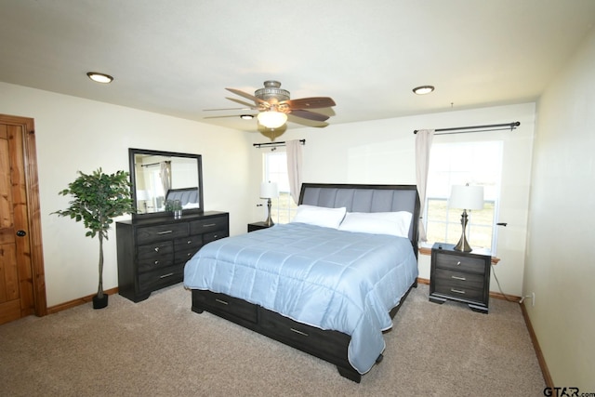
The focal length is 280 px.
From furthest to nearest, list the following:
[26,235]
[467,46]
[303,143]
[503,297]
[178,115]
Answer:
[303,143] → [178,115] → [503,297] → [26,235] → [467,46]

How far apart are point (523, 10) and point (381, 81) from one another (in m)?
1.22

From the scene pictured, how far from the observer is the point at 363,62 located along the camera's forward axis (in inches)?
88.4

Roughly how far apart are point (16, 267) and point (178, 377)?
7.71 feet

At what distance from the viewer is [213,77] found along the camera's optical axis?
2594mm

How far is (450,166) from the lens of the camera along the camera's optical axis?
390cm

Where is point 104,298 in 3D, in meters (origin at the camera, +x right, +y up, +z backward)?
(-2.29, -1.19, -3.31)

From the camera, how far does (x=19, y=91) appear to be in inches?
114

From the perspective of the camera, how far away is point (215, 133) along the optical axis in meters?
5.01

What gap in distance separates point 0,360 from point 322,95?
3.81m

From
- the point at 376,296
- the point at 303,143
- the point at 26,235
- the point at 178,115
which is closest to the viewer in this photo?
the point at 376,296

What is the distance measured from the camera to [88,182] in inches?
125

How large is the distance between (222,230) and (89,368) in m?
2.51

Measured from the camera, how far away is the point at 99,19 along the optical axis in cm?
167

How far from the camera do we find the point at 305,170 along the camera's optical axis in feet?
16.8

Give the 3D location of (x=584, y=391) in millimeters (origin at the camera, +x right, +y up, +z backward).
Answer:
(1564, -1055, -1519)

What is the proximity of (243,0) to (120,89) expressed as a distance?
7.22 ft

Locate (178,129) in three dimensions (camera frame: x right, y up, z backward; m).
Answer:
(-1.89, 1.09, -4.41)

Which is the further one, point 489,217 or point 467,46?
point 489,217

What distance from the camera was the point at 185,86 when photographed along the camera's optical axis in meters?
2.84

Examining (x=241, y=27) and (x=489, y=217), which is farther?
(x=489, y=217)

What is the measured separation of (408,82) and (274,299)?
240 cm

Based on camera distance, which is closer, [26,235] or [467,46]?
[467,46]
